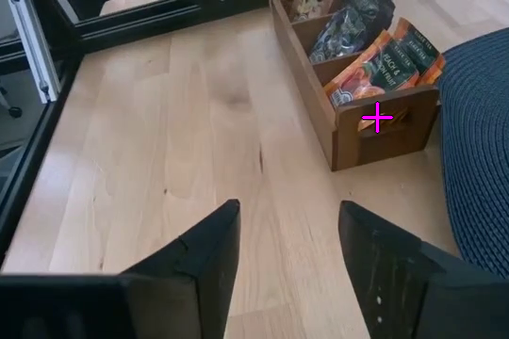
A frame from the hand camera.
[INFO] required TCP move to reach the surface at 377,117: right: 0.070 m / up: 0.014 m / forward: 0.123 m
